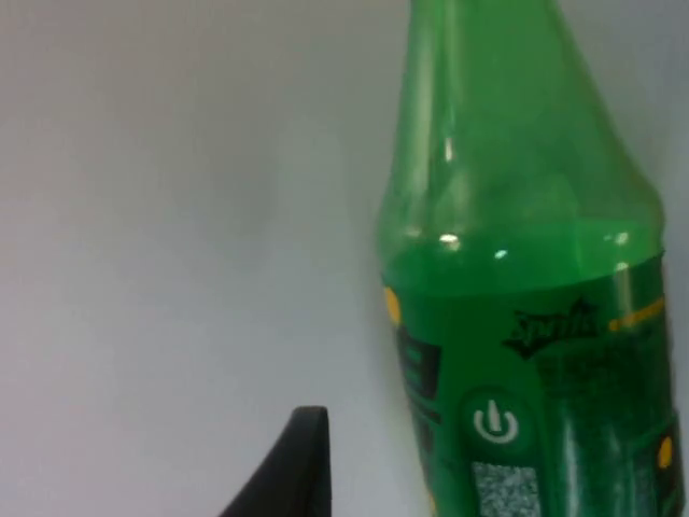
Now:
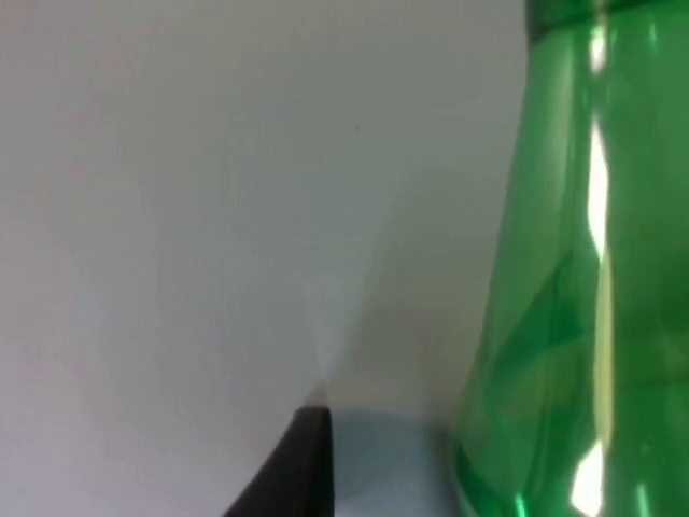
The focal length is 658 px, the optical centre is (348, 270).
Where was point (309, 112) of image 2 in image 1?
[291, 38]
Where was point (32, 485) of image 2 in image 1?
[100, 286]
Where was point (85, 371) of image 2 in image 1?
[140, 206]
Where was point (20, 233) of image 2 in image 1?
[102, 111]
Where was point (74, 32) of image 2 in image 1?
out of view
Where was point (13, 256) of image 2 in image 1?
[96, 127]
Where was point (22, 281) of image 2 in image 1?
[101, 144]
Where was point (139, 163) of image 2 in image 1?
[181, 67]
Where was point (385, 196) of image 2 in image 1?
[339, 95]
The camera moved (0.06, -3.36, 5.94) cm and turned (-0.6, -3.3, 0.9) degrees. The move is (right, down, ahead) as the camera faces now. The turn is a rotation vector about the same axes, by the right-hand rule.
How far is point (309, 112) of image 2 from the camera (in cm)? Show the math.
Match in image 1: (291, 38)
Lens distortion: small
Without the rotation = (291, 38) rotated by (0.6, 3.3, -0.9) degrees = (325, 32)
Parallax in y = 32 - 112 = -80 px
Pixels from centre = 32 - 270 = -238 px
Depth = (focal length * move down - pixels from centre * move ahead) / parallax = (658 * (-3.36) - (-238) * 5.94) / (-80) = (-2210.88 - (-1413.72)) / (-80) = -797.16 / (-80) = 10.0 cm
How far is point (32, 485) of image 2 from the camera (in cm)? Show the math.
Match in image 1: (100, 286)
Lens distortion: small
Without the rotation = (100, 286) rotated by (0.6, 3.3, -0.9) degrees = (143, 282)
Parallax in y = 282 - 485 = -203 px
Pixels from centre = 282 - 270 = 12 px
Depth = (focal length * move down - pixels from centre * move ahead) / parallax = (658 * (-3.36) - 12 * 5.94) / (-203) = (-2210.88 - 71.28) / (-203) = -2282.16 / (-203) = 11.2 cm
